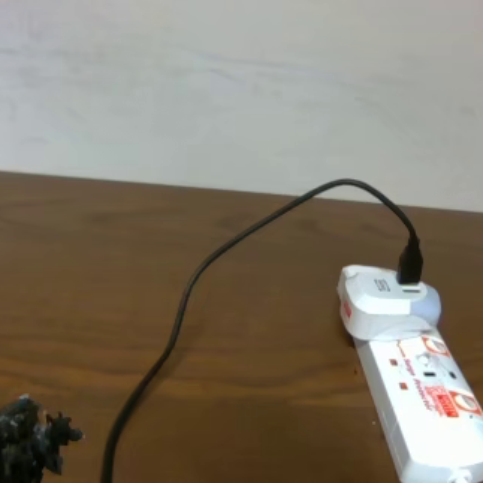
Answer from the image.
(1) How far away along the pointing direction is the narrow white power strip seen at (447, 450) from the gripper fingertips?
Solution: 5.4 inches
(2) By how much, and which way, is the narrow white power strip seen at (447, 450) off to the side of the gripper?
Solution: right: 3.8 inches
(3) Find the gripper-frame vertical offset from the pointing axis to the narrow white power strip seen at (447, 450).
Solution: down: 5.5 inches
